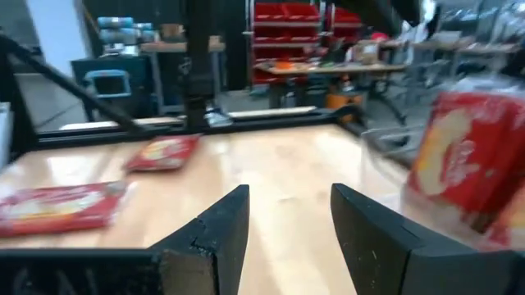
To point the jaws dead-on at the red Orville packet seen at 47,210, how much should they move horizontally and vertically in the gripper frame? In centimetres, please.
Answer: left 29.7, then down 14.3
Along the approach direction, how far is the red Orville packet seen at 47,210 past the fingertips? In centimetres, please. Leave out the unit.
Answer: 20.1
